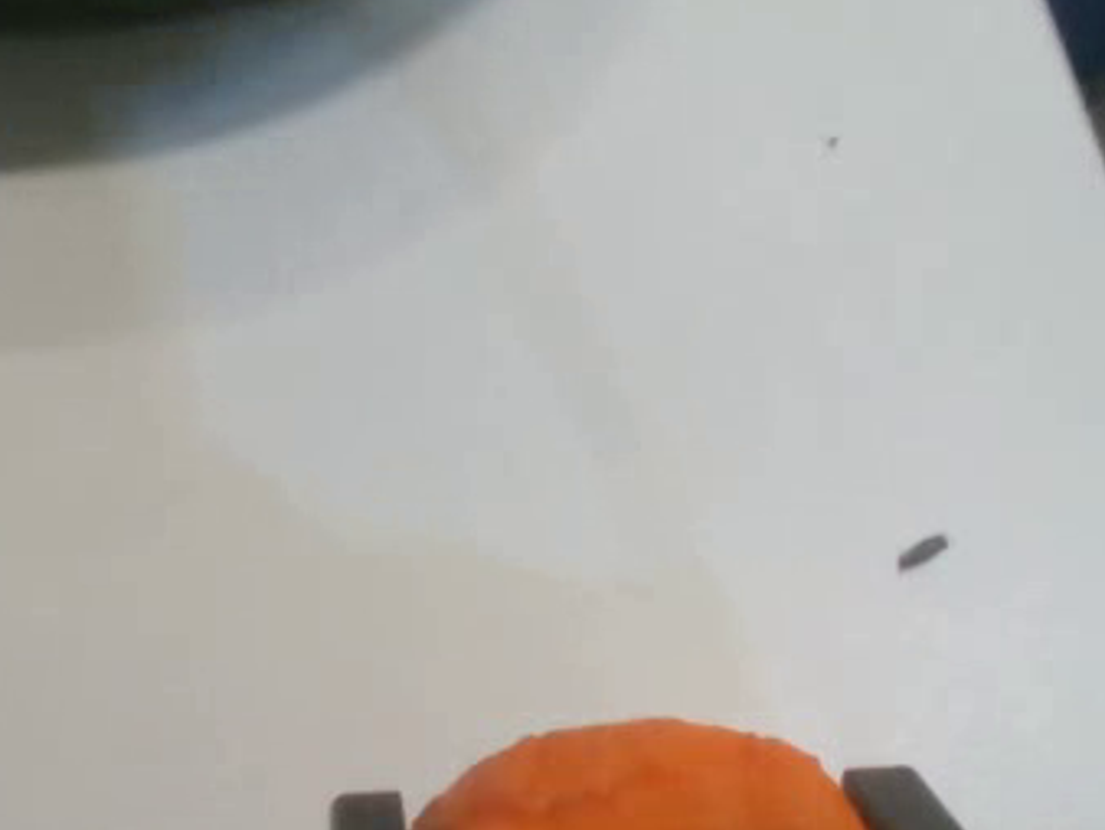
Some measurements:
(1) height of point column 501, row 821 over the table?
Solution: Approximately 86 mm
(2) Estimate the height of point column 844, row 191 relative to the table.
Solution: Approximately 0 mm
